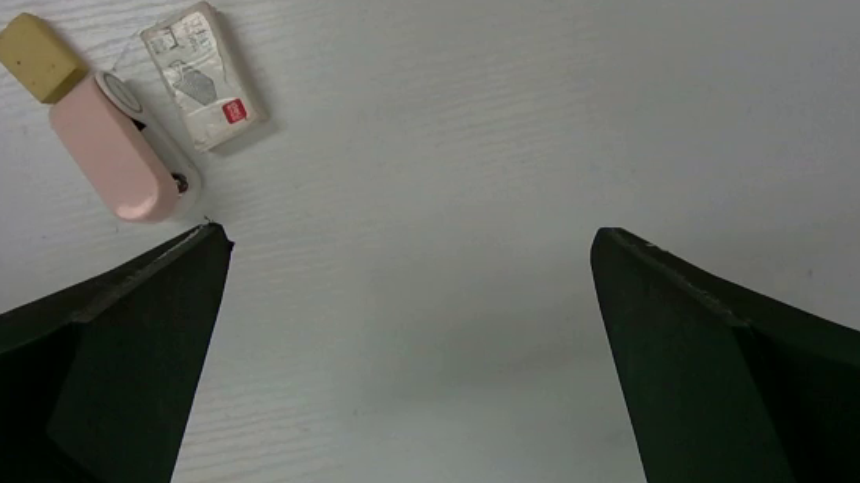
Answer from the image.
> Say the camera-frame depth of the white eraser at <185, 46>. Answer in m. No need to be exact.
0.25 m
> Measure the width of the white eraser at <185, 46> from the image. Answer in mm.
28 mm
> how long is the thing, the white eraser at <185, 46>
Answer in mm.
54 mm
